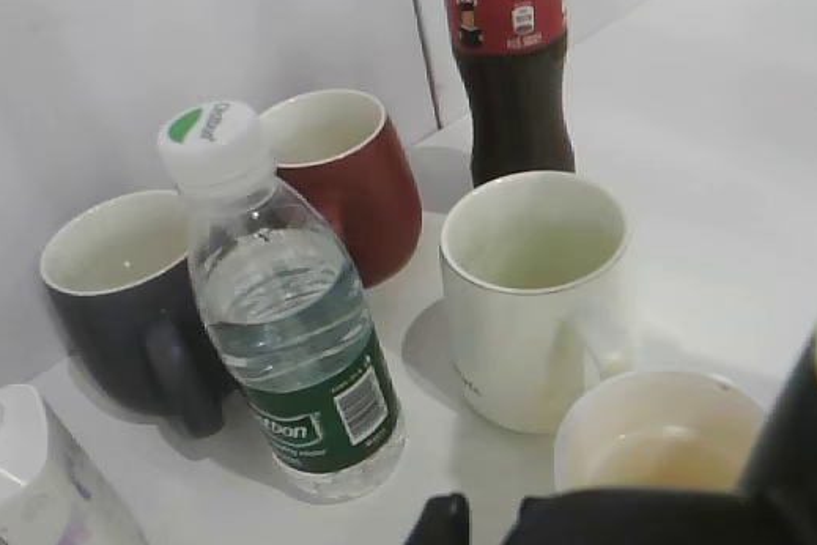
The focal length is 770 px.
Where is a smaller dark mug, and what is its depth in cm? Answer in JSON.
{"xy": [120, 293], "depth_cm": 33.3}
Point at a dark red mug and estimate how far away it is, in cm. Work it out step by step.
Location: (340, 167)
Endpoints: (308, 93), (397, 272)
Size in the image = √((397 - 308)² + (272 - 93)²) = 200 px
Physical size ≈ 11.1 cm
Depth = focal length × physical size / size in the image = 770 × 11.1 / 200 = 42.7 cm
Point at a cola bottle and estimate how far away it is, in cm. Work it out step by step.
Location: (510, 81)
Endpoints: (467, 89), (562, 75)
Size in the image = √((562 - 467)² + (89 - 75)²) = 96 px
Physical size ≈ 5.0 cm
Depth = focal length × physical size / size in the image = 770 × 5.0 / 96 = 40.1 cm
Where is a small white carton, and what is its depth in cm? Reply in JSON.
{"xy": [33, 530], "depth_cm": 26.3}
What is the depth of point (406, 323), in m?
0.420
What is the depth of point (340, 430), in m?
0.310
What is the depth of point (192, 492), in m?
0.358
